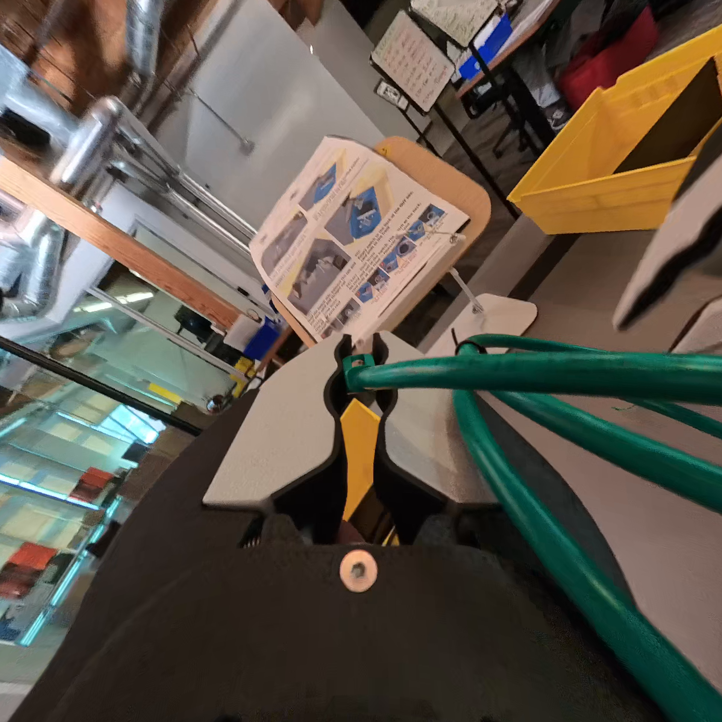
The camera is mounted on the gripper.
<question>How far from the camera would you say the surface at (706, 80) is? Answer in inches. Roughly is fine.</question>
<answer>Close to 15 inches.</answer>
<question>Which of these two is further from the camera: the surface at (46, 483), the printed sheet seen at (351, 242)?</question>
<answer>the surface at (46, 483)</answer>
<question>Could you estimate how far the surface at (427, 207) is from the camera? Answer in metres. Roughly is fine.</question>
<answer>It's 0.43 metres away.</answer>
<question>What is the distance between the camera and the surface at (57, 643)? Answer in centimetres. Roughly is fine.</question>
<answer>339 centimetres or so.</answer>
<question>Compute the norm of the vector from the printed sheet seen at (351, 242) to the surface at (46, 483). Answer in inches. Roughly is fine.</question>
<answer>About 261 inches apart.</answer>
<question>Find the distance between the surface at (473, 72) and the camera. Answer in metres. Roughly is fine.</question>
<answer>It's roughly 2.05 metres from the lens.</answer>
